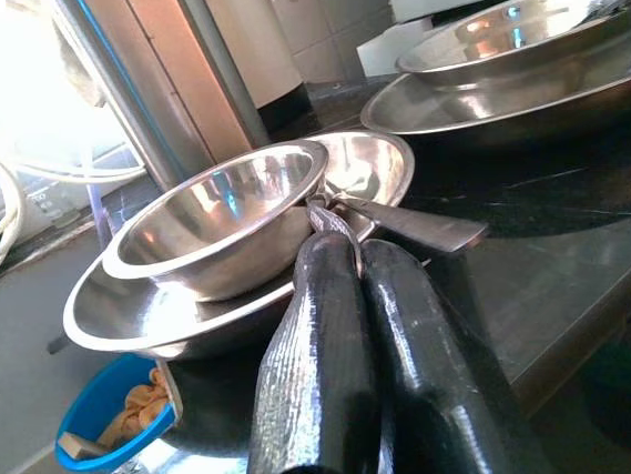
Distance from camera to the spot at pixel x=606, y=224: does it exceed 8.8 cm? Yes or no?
yes
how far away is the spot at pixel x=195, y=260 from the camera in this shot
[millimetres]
178 mm
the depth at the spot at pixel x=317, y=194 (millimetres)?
188 mm
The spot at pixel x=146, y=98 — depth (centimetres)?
35.0 cm
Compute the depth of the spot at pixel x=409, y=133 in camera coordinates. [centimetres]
24.0 cm
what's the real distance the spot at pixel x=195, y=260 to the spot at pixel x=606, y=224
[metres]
0.164 m
